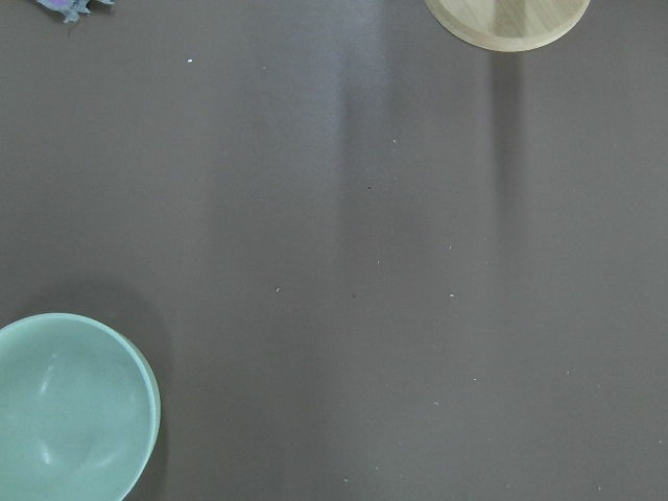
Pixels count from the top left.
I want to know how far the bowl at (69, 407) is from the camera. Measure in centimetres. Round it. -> 35
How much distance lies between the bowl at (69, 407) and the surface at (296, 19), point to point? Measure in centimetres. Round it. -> 35
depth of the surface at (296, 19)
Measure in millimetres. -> 406
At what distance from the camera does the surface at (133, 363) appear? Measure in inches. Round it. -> 13
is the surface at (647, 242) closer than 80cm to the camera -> yes
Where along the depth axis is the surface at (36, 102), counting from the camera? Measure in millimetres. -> 394
